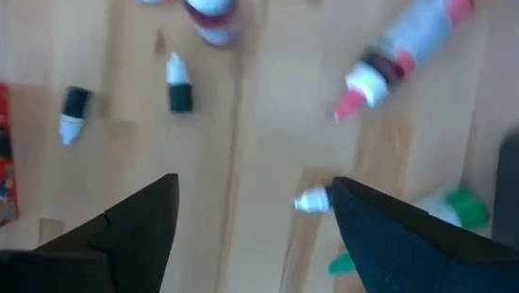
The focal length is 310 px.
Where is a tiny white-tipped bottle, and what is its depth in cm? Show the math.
Pixel: (311, 202)
Opposite edges: (313, 188), (313, 212)
Apparent size = 212 - 188 = 24 px
Actual size ≈ 1.9 cm
Distance = focal length · actual size / apparent size = 310 · 1.9 / 24 = 24.5 cm
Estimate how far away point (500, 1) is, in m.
0.237
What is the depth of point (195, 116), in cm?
25.9
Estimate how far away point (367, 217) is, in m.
0.084
